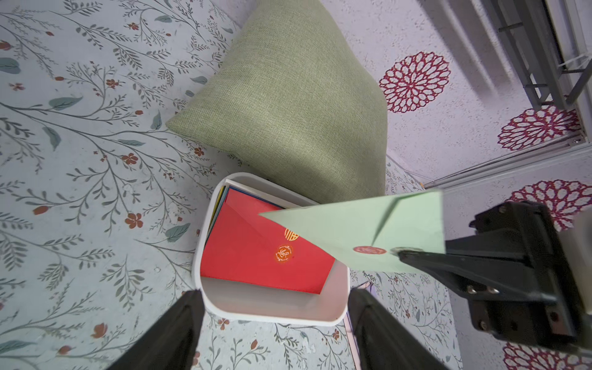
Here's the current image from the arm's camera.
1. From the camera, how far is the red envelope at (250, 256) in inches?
around 10.6 inches
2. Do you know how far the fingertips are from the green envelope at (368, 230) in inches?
around 3.8 inches
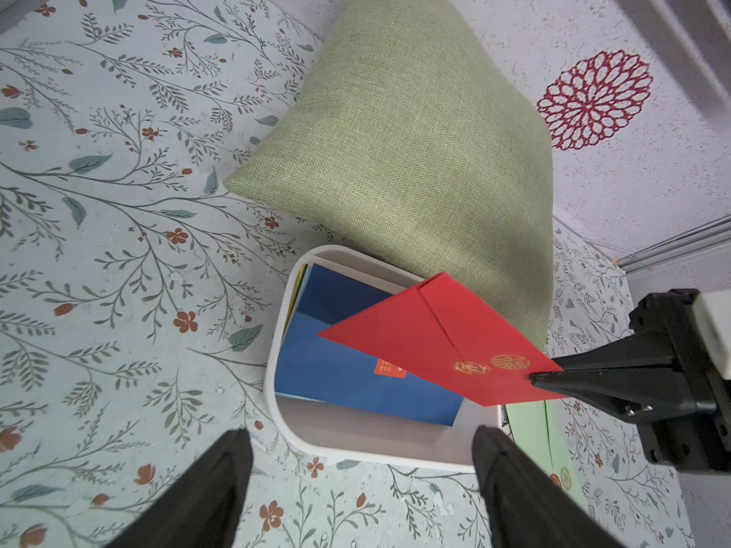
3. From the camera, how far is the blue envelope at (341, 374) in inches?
around 10.5 inches
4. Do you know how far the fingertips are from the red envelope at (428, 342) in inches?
around 4.1 inches
